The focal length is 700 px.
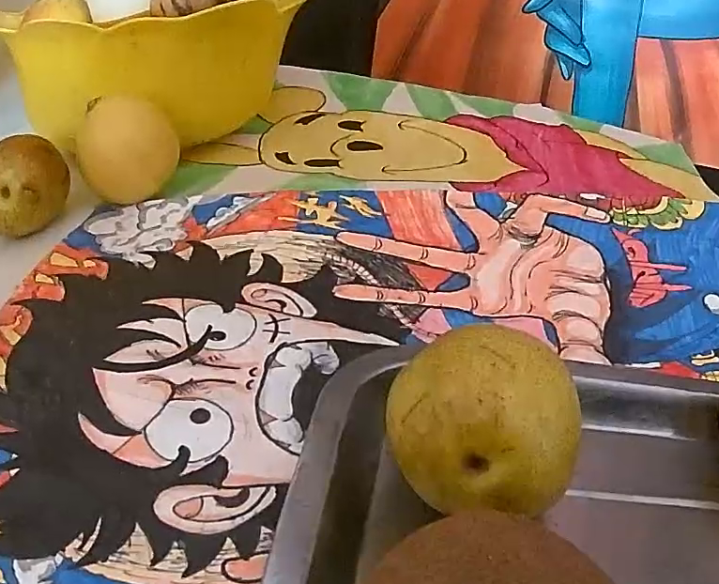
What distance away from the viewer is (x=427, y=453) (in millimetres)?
164

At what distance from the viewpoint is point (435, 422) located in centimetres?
16.3

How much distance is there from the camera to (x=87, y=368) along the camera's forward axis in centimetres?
24.0

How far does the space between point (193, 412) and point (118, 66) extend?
22.5 centimetres

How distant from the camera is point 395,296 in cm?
29.2

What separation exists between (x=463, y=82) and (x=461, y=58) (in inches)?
1.14

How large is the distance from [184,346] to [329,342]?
0.06 meters

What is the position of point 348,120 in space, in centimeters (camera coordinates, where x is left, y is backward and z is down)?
(1.1, -49.7, -12.5)

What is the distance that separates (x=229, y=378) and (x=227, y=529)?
0.07 metres

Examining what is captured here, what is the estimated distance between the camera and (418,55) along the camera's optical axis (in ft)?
2.51

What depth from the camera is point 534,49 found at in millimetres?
746

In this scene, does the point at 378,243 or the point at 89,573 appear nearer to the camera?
the point at 89,573

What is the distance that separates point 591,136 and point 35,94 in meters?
0.40

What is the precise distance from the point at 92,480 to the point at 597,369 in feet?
0.57

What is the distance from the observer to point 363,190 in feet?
1.15

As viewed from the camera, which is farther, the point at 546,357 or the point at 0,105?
the point at 0,105

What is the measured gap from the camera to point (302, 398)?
233mm

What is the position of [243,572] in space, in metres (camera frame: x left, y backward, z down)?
(0.032, -0.170, 0.071)

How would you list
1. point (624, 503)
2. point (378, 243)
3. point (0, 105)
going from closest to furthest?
1. point (624, 503)
2. point (378, 243)
3. point (0, 105)

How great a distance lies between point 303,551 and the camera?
0.16 metres

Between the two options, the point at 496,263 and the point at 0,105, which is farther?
the point at 0,105

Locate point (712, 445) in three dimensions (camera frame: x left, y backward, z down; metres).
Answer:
(-0.123, -0.215, 0.051)

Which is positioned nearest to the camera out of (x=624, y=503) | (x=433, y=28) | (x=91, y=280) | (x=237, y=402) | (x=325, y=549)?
(x=325, y=549)
